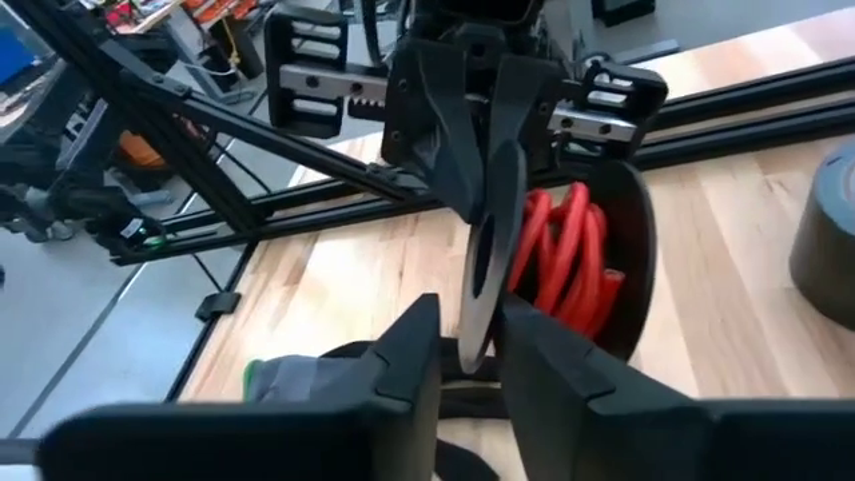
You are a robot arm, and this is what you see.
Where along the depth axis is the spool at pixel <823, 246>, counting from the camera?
~9.6 in
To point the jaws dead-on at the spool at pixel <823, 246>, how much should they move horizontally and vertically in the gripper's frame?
right 8.5 in, then down 1.4 in
